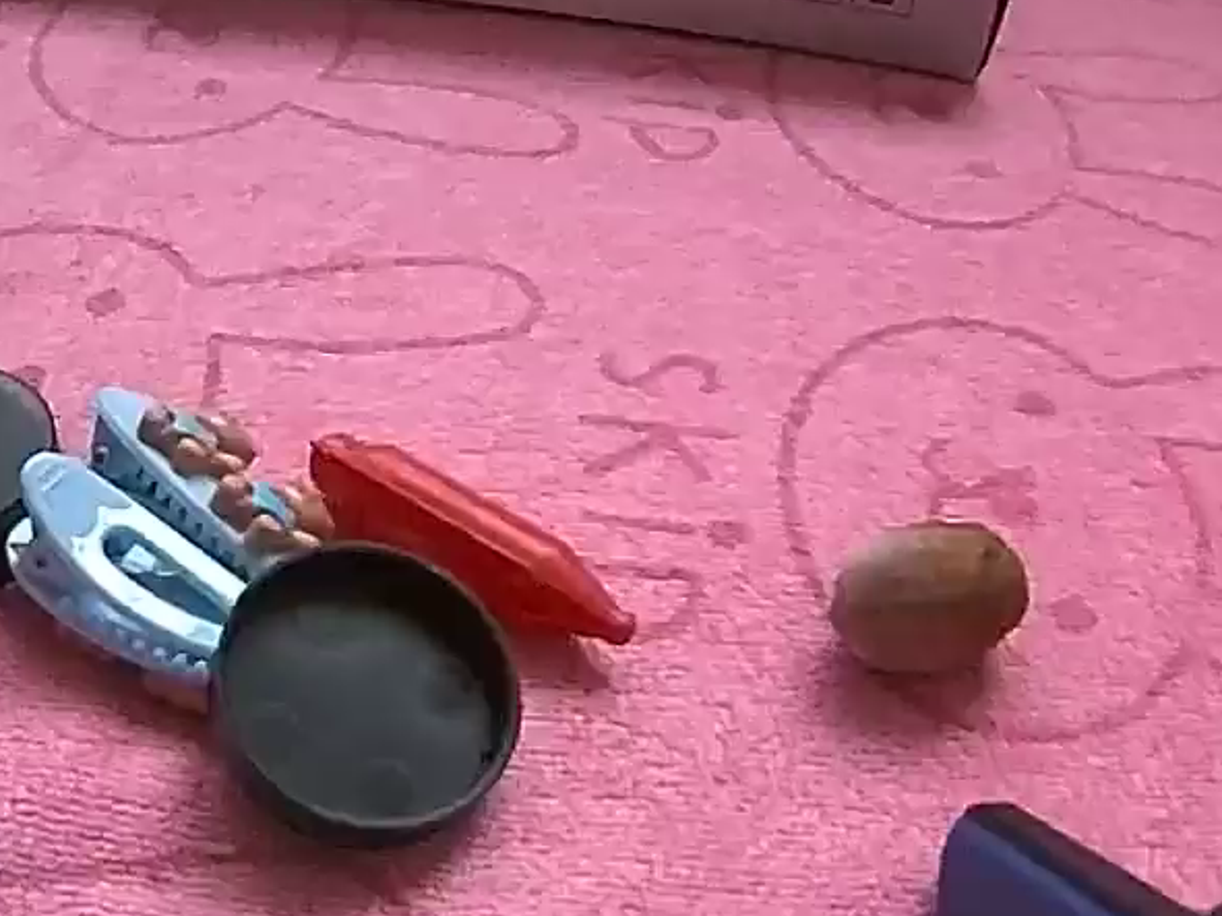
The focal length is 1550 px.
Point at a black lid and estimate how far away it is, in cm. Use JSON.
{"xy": [362, 689], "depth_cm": 16.6}
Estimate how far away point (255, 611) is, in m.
0.17
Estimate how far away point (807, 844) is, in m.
0.16
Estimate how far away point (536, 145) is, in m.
0.27
